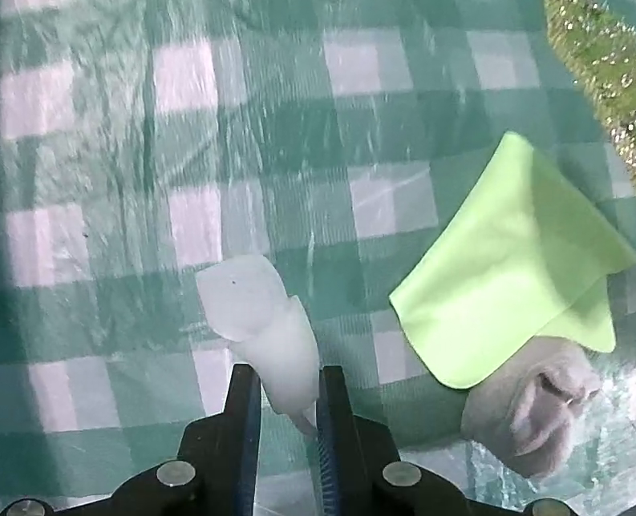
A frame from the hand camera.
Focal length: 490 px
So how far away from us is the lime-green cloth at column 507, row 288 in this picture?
7.2 inches

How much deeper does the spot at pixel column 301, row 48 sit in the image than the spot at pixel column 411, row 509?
4.4 inches

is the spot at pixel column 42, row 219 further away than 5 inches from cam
yes

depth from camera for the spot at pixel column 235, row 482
3.1 inches

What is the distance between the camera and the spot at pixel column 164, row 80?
6.8 inches

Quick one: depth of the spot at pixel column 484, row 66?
7.7 inches

